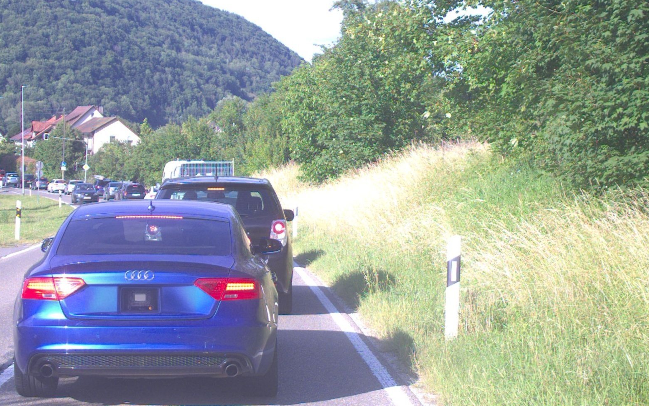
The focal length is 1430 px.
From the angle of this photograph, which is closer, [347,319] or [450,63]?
[347,319]

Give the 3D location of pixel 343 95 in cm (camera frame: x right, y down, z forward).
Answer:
(80, -446, 6000)

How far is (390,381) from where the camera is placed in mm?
11216

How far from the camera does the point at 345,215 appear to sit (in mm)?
39518

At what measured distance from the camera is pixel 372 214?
128 feet

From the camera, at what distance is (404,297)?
56.1 feet

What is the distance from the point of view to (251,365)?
9.27 metres

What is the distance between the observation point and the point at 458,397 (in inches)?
396

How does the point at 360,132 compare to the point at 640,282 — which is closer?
the point at 640,282

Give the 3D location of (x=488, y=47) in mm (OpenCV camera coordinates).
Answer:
(3070, -2900, 26875)

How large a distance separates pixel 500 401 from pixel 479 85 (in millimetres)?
23846

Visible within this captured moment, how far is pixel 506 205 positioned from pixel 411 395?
18.2m

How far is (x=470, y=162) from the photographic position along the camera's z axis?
46152 mm

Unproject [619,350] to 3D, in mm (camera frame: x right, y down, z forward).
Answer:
(2184, 1086, 10657)

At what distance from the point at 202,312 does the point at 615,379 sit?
2.78 m

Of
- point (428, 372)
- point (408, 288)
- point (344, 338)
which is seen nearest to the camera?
point (428, 372)

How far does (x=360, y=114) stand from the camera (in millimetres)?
60744

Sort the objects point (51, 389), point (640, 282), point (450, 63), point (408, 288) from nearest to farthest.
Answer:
point (51, 389)
point (640, 282)
point (408, 288)
point (450, 63)

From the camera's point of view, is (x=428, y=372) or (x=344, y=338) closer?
(x=428, y=372)

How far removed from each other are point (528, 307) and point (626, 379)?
165 inches

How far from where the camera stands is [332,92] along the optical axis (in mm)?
68721

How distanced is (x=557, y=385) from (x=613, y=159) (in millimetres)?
11271

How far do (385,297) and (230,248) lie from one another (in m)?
7.91
